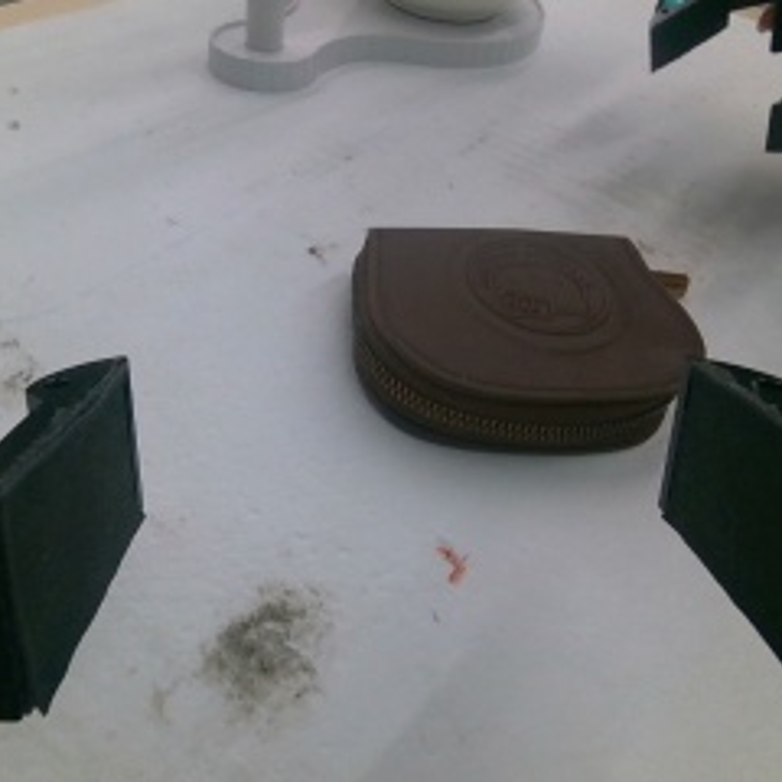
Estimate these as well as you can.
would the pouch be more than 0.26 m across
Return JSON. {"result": false}
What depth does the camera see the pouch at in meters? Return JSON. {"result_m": 0.209}
